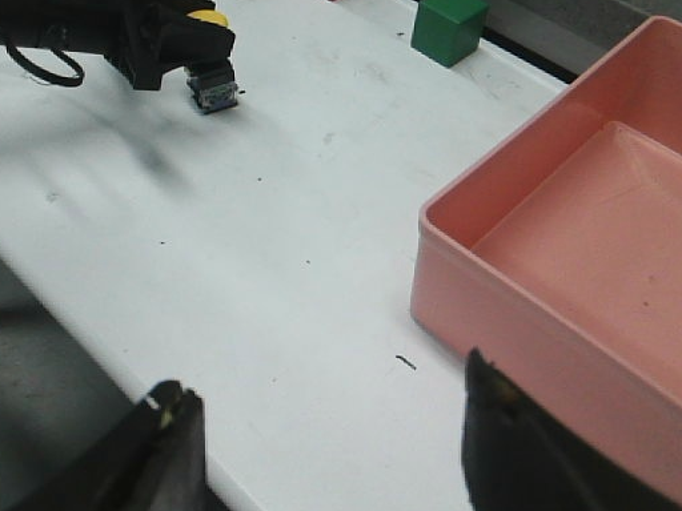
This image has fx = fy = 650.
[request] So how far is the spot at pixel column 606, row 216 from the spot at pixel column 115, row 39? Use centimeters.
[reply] 40.1 cm.
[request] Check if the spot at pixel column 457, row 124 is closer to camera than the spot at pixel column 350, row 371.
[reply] Nope.
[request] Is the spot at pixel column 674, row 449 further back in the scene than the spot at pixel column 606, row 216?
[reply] Nope.
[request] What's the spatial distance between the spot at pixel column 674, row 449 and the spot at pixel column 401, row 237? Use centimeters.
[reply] 22.9 cm.
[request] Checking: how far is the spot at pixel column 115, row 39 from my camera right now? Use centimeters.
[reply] 48.4 cm.
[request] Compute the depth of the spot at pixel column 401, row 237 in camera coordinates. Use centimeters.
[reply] 50.2 cm.
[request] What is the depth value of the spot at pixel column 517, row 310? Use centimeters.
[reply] 36.3 cm.
